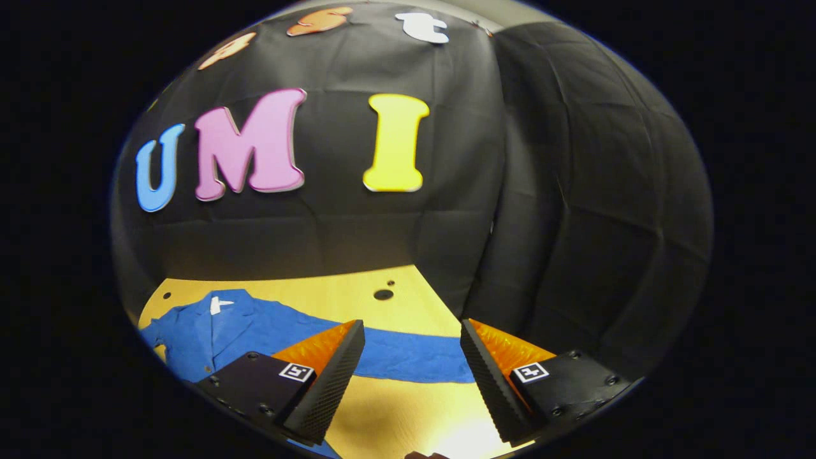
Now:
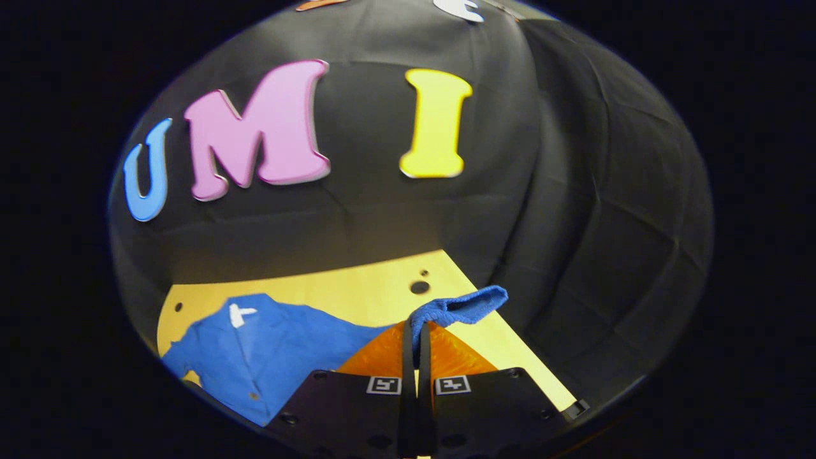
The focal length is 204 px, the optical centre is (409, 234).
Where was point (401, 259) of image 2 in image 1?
[372, 271]
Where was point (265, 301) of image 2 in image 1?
[243, 296]
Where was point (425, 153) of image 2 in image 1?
[385, 169]
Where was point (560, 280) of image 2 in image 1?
[537, 292]
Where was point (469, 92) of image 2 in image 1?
[426, 112]
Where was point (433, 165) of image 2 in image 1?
[393, 180]
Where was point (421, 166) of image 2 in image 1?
[381, 181]
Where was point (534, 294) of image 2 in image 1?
[512, 310]
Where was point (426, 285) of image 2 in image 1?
[389, 293]
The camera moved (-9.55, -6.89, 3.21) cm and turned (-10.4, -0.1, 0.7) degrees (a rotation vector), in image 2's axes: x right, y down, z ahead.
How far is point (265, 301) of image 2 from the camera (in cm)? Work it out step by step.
In image 1: (243, 296)
Lens distortion: too large to triangulate
Estimated depth ≈ 39.7 cm
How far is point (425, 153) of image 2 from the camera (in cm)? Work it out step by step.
In image 1: (385, 169)
Lens distortion: too large to triangulate
Estimated depth ≈ 41.9 cm
